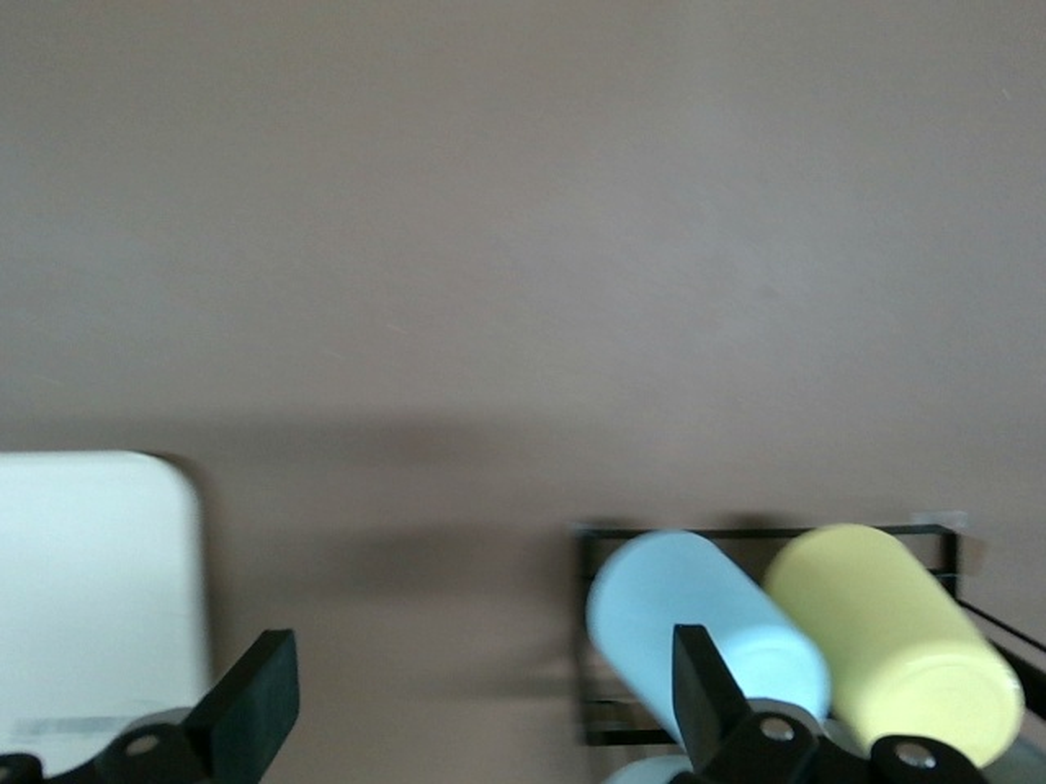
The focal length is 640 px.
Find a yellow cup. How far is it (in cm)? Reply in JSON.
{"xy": [912, 665], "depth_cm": 22.7}
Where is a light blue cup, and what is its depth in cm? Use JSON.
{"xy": [670, 579], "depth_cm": 27.6}
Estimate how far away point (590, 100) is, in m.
0.361
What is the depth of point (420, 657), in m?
0.388
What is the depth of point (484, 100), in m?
0.360
